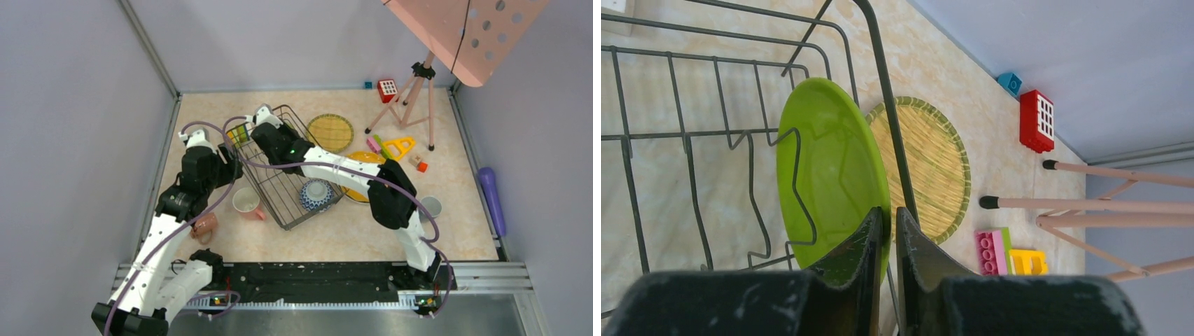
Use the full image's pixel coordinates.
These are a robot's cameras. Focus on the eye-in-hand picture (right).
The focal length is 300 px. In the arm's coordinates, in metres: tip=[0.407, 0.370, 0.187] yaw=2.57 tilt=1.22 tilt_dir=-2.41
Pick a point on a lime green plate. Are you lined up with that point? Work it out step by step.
Lime green plate: at (831, 168)
Spot straight below the gripper: (811, 225)
Offset right in the picture ~ -0.002 m
Offset up in the picture ~ 0.037 m
Picture right, in the arm's axes = (cos(yaw), sin(yaw)) = (cos(2.57), sin(2.57)) = (-0.841, 0.541)
Picture up, in the arm's axes = (-sin(yaw), cos(yaw)) = (-0.541, -0.841)
Move = offset right * picture right + offset up * picture up = -0.002 * (-0.841, 0.541) + 0.037 * (-0.541, -0.841) = (-0.018, -0.032) m
Goal = tip + move = (0.407, 0.370) + (-0.018, -0.032) = (0.389, 0.338) m
Distance to move = sqrt((-0.018)**2 + (-0.032)**2) = 0.037 m
Lined up (within 0.02 m)? 0.037 >= 0.02, so no
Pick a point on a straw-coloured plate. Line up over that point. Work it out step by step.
Straw-coloured plate: at (929, 165)
Spot straight below the gripper: (811, 225)
Offset right in the picture ~ 0.168 m
Offset up in the picture ~ 0.089 m
Picture right, in the arm's axes = (cos(yaw), sin(yaw)) = (cos(2.57), sin(2.57)) = (-0.841, 0.541)
Picture up, in the arm's axes = (-sin(yaw), cos(yaw)) = (-0.541, -0.841)
Move = offset right * picture right + offset up * picture up = 0.168 * (-0.841, 0.541) + 0.089 * (-0.541, -0.841) = (-0.189, 0.016) m
Goal = tip + move = (0.407, 0.370) + (-0.189, 0.016) = (0.218, 0.386) m
Distance to move = sqrt((-0.189)**2 + 0.016**2) = 0.190 m
Lined up before the move (within 0.02 m)? 0.190 >= 0.02, so no
